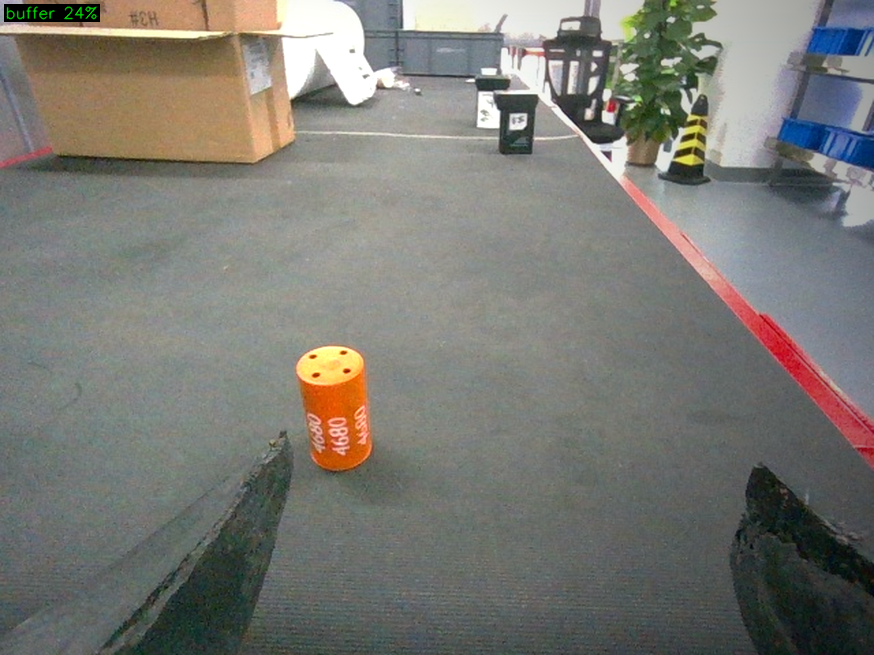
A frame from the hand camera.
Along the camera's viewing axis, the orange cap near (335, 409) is 37 cm out.
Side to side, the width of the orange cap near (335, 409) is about 4 cm.
